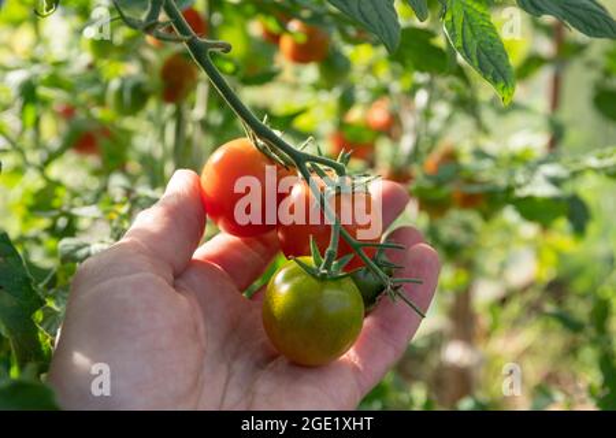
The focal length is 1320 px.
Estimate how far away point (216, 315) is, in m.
0.465
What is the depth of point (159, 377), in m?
0.408
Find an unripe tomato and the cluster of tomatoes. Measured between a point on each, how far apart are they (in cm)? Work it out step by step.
Unripe tomato: pixel (311, 315), depth ≈ 41.7 cm
Cluster of tomatoes: pixel (292, 284), depth ≈ 42.2 cm
Difference across the image ≈ 1.2 cm
Depth difference = 42.2 − 41.7 = 0.5 cm
Distance = √(difference across the image² + depth difference²) = √(1.2² + 0.5²) = 1.3 cm
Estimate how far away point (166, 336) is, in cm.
41.6
